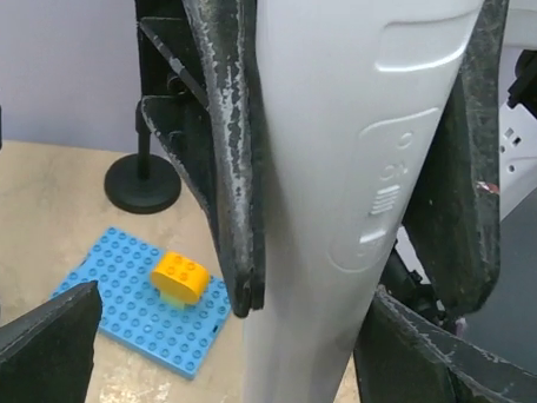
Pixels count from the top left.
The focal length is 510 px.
**Lateral shift needed to align the end effector with the yellow brick?
[A] left by 7.6 cm
[B] right by 7.6 cm**
[A] left by 7.6 cm

**What depth would a depth sensor at the camera report for the yellow brick?
[A] 38.3 cm
[B] 56.7 cm**
[B] 56.7 cm

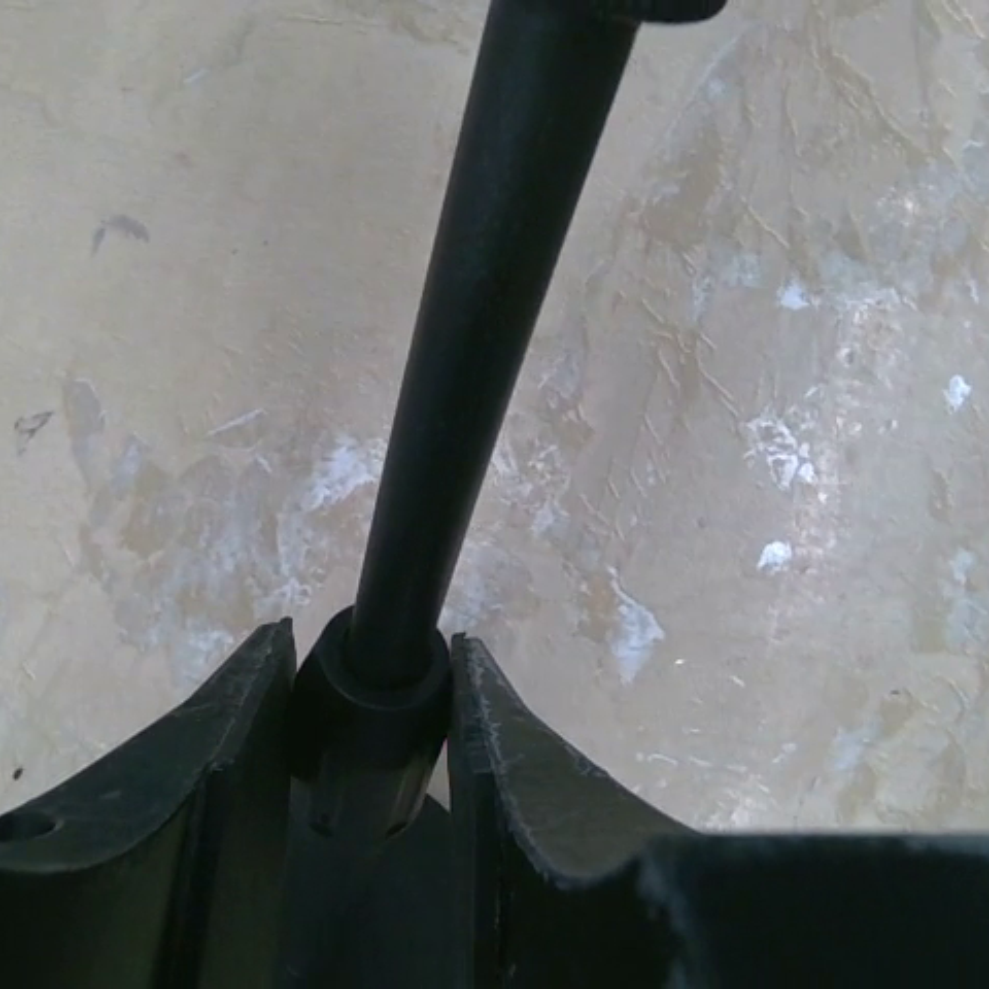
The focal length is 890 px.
**Lateral shift needed to align the end effector with the black hollow cylinder? Report lengths in centimetres.**
right by 1.9 cm

**What depth would a depth sensor at the camera report for the black hollow cylinder?
[A] 3.4 cm
[B] 1.6 cm
[C] 7.2 cm**
[C] 7.2 cm

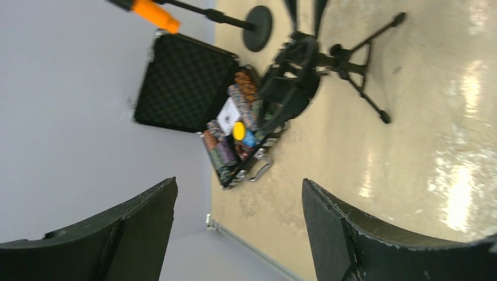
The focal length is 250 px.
**Lateral shift needed to align the end effector with the orange microphone?
[A] left by 14.7 cm
[B] right by 14.7 cm**
[A] left by 14.7 cm

**What depth would a depth sensor at the camera report for the orange microphone?
[A] 123.5 cm
[B] 27.7 cm
[C] 45.6 cm
[D] 75.0 cm**
[C] 45.6 cm

